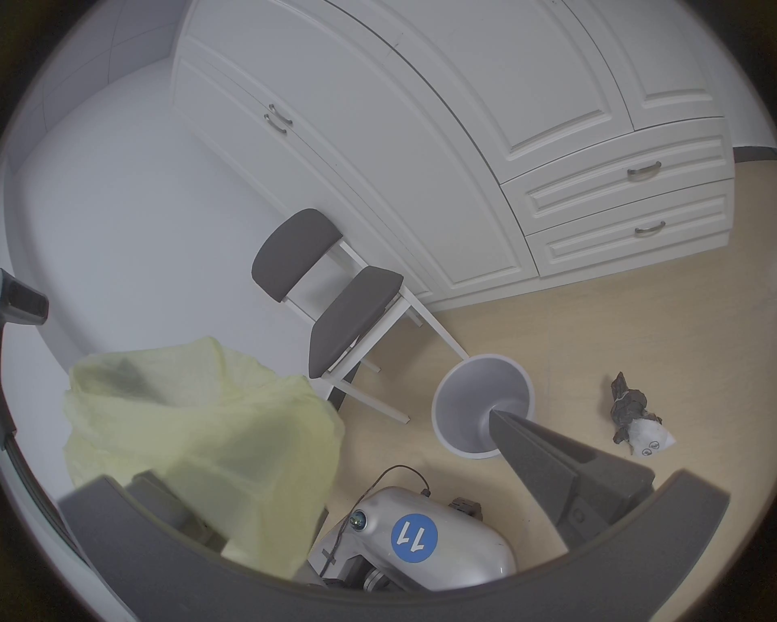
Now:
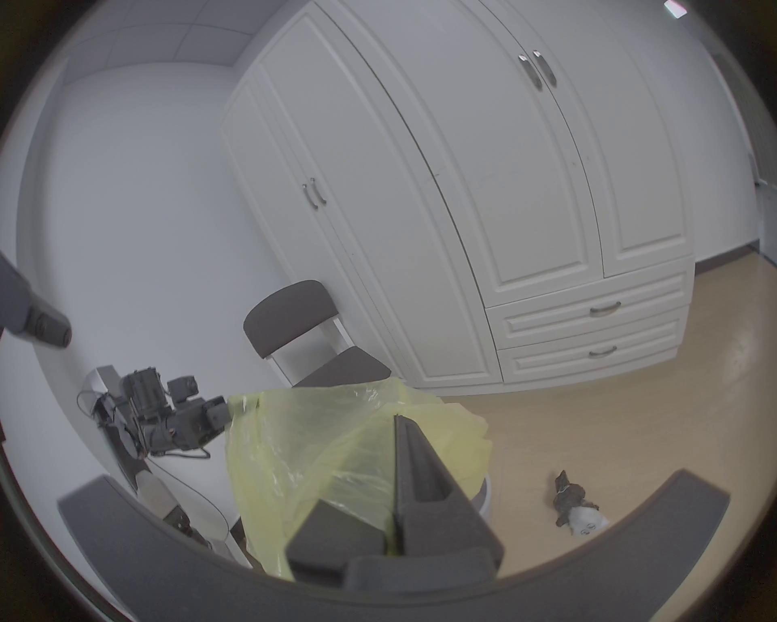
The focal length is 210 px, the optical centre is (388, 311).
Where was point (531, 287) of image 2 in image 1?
[549, 148]
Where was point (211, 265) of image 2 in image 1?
[209, 234]
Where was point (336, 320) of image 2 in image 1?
[343, 243]
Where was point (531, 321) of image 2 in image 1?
[559, 192]
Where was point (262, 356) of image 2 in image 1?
[278, 300]
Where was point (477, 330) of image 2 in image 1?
[497, 215]
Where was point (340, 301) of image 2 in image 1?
[341, 221]
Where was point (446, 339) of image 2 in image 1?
[464, 234]
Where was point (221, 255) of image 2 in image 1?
[217, 220]
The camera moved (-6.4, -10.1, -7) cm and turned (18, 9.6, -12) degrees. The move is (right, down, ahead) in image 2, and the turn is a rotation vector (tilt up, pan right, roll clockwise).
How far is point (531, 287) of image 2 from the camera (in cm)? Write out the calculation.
Same point in image 1: (549, 148)
Lens distortion: too large to triangulate
Depth by eye: about 56.6 cm
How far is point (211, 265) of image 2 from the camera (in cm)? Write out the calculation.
Same point in image 1: (209, 234)
Lens distortion: too large to triangulate
Depth by eye: about 82.9 cm
